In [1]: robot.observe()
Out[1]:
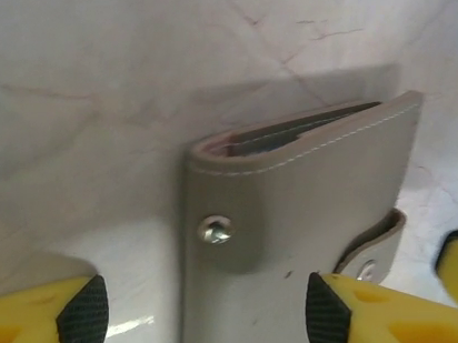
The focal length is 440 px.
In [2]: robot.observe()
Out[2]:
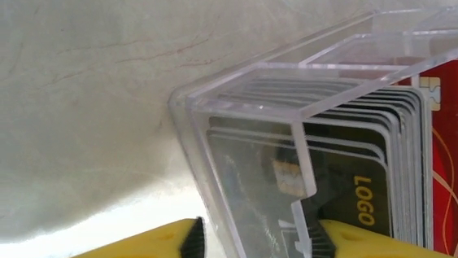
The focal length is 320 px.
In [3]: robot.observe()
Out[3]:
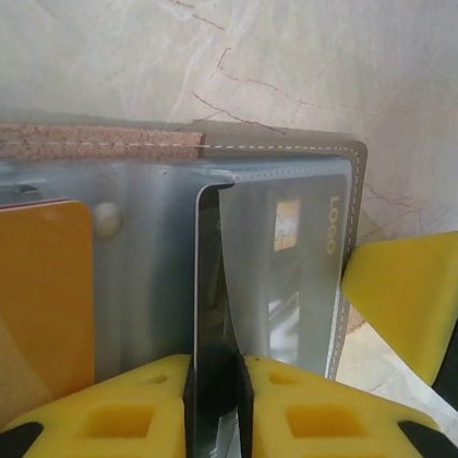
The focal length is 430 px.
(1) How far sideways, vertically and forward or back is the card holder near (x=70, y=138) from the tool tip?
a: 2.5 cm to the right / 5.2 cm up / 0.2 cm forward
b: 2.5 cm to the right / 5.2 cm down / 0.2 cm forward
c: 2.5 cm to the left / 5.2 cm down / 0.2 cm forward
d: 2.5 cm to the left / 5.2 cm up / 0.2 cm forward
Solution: d: 2.5 cm to the left / 5.2 cm up / 0.2 cm forward
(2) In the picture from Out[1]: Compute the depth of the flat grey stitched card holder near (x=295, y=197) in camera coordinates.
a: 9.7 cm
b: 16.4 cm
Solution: a: 9.7 cm
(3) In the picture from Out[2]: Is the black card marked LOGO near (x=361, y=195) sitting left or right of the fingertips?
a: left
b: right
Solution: b: right
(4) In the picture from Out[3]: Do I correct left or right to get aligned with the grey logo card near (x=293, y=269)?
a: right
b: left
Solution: a: right
